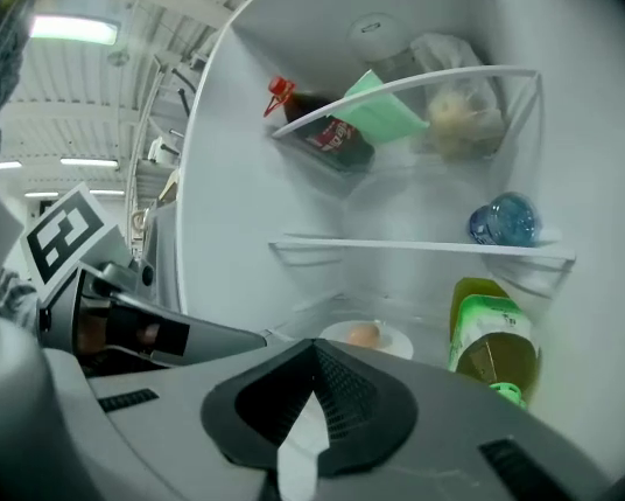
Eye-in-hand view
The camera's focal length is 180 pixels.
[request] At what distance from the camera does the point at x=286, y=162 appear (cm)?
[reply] 33.1
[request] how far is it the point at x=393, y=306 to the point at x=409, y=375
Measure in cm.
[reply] 42.0
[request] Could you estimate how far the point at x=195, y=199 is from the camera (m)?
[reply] 0.212
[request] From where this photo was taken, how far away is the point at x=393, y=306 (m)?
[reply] 0.430
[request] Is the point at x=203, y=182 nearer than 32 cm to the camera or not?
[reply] yes
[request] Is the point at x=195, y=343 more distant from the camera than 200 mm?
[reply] no
